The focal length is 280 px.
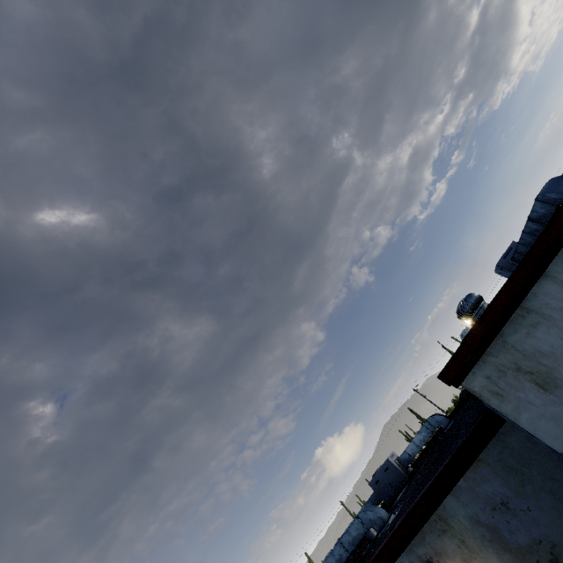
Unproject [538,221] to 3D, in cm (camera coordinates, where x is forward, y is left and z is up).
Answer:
(672, -614, 144)

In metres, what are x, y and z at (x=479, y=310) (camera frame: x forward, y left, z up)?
(5.61, -3.95, -0.59)

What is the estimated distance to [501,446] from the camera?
4566mm

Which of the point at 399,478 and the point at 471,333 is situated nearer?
the point at 471,333

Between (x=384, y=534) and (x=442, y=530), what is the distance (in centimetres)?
356

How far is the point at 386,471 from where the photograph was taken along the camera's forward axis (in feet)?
36.5

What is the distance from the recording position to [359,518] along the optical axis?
8211 millimetres

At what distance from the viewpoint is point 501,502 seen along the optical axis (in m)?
4.44

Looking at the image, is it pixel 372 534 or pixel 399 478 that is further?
pixel 399 478

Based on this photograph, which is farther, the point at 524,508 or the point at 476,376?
the point at 524,508

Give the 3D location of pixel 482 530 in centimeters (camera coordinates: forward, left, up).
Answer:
(450, -321, -397)

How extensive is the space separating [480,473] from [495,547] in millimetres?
1005

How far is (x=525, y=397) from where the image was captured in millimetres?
3359

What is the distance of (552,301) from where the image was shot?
3396 mm

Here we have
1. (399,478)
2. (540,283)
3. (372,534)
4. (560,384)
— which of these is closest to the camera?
(560,384)

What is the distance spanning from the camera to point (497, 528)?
14.5 feet

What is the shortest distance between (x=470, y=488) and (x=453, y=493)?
284 millimetres

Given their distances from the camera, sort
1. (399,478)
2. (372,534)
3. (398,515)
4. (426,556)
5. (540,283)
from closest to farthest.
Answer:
(540,283), (426,556), (398,515), (372,534), (399,478)

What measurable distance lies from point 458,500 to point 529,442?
4.93 feet

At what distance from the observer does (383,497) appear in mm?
11000

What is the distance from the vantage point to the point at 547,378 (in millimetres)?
3287

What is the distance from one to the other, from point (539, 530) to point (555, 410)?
2.52 m

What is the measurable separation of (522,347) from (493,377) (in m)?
0.50
